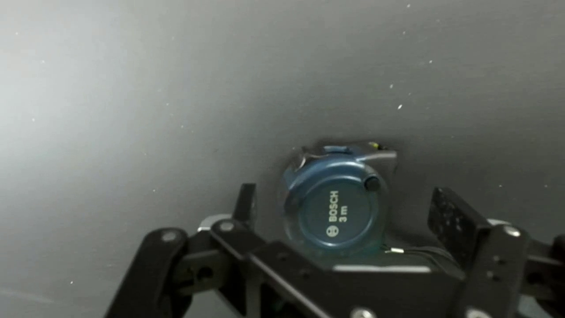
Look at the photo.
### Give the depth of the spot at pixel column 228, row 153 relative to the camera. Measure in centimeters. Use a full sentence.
The z-distance from the camera to the spot at pixel column 228, row 153 is 19.0 centimeters.

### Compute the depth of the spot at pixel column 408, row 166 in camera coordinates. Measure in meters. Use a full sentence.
From the viewpoint of this photo, the spot at pixel column 408, row 166 is 0.196 meters away.

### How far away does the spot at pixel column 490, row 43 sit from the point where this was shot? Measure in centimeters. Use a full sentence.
The z-distance from the camera to the spot at pixel column 490, row 43 is 17.5 centimeters.

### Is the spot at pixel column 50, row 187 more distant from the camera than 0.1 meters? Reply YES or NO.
YES.

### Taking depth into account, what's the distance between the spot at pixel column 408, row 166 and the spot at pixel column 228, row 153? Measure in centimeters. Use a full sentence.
The straight-line distance between the spot at pixel column 408, row 166 and the spot at pixel column 228, row 153 is 10.8 centimeters.

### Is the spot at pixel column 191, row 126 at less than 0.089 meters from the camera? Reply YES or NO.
NO.

